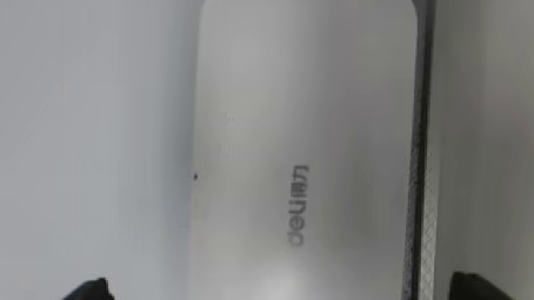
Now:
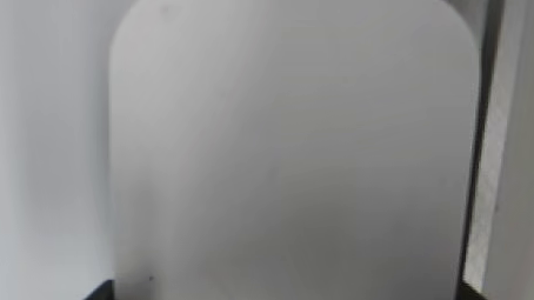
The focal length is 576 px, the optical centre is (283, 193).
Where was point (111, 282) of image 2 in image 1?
on the gripper
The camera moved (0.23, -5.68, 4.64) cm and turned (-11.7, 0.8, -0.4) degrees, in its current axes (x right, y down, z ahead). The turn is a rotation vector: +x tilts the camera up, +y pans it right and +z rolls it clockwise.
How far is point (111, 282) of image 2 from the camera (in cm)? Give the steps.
Match in image 1: it moves with the camera, so can't triangulate
Depth: about 11.4 cm
